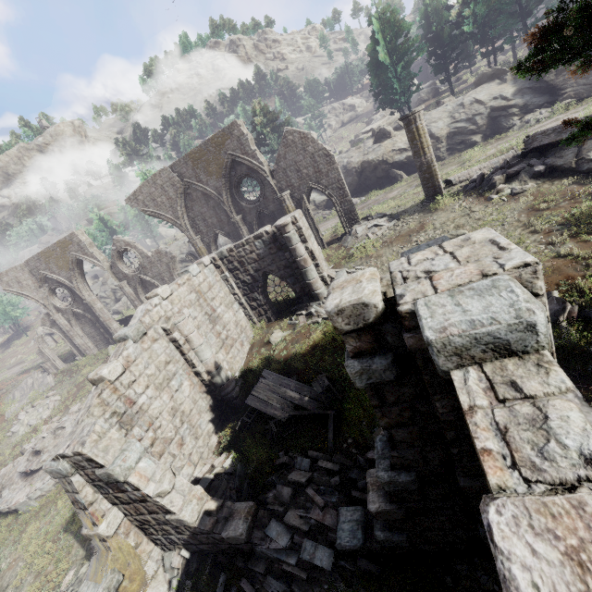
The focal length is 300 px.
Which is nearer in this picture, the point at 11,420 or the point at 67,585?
the point at 67,585

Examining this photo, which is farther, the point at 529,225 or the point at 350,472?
the point at 529,225

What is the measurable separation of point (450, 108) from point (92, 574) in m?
36.0

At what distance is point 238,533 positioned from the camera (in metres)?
7.16

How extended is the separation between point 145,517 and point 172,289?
7.50m

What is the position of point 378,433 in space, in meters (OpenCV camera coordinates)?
(2.18, 3.62, 7.80)

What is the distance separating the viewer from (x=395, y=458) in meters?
4.72

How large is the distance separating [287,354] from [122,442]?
7.33 meters

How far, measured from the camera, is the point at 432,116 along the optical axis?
89.2 feet

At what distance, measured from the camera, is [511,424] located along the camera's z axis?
1.77 m

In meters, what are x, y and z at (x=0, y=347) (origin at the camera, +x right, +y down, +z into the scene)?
(-56.47, 9.81, 56.56)

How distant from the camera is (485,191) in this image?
48.2ft

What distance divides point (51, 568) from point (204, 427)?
758cm

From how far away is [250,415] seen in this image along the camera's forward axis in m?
11.4

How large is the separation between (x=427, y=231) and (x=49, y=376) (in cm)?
3361

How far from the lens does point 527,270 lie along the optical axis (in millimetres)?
2686

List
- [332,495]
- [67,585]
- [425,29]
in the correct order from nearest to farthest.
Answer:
1. [332,495]
2. [67,585]
3. [425,29]

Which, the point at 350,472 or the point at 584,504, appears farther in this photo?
the point at 350,472

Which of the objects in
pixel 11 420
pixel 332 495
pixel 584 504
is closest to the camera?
pixel 584 504

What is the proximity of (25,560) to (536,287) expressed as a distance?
19.3m

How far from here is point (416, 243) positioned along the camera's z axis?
14.6m

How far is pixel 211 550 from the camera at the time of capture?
789 cm

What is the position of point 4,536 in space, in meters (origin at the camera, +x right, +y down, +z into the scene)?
(-13.30, 10.98, 13.49)
